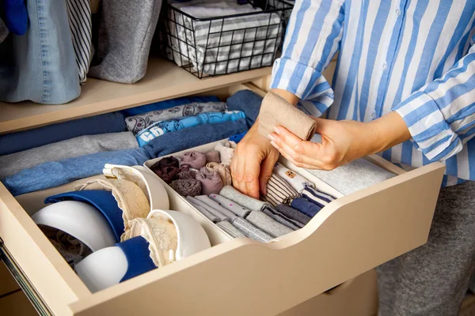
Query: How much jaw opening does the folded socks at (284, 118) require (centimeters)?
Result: Somewhere near 6.7 centimeters.
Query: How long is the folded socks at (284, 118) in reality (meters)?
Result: Roughly 0.098 meters at its longest.
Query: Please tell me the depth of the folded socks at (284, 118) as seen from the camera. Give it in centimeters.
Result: 137.8 centimeters or so.
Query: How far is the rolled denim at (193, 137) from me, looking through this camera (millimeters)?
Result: It's roughly 1681 millimeters from the lens.
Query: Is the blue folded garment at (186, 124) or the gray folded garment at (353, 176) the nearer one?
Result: The nearer one is the gray folded garment.
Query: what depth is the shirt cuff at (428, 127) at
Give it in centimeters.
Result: Approximately 143.1 centimeters.
